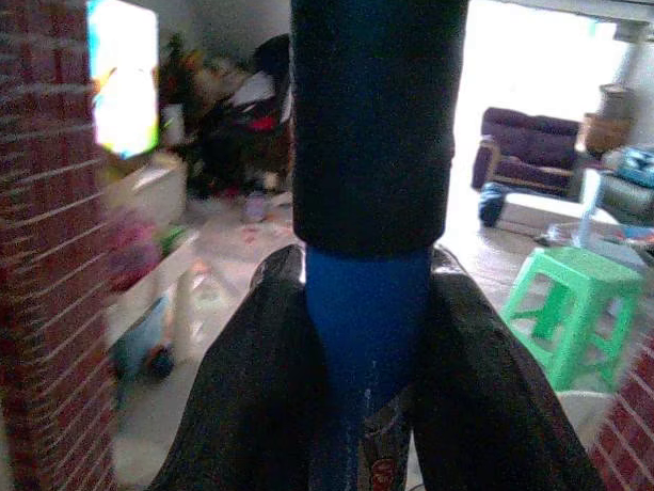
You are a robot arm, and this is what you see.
**how much deeper in the frame is point <64, 183> than point <446, 302>
Round it. Write numbers in words.**
Nineteen inches

**Would you say the blue handle at <369, 322> sits under 5 inches away from the camera? (Y/N)**
Y

**Distance of point <8, 224> from the lens? Round it. Write numbers in words.**
Eighteen inches

**Depth reading at point <177, 283>? Round it. Write numbers in words.**
Forty-five inches

**What depth would a depth sensor at the camera report for point <79, 416>? Round it. Write numbers in words.**
Twenty-seven inches

**depth of point <82, 429>
Round it. Write numbers in words.**
Twenty-seven inches

**Checking: how far is point <26, 198> from my camera right now? Round it. Write numbers in words.**
Nineteen inches

**Distance from point <8, 224> to point <446, 302>? Round it. Write numbers in words.**
Twenty-one inches

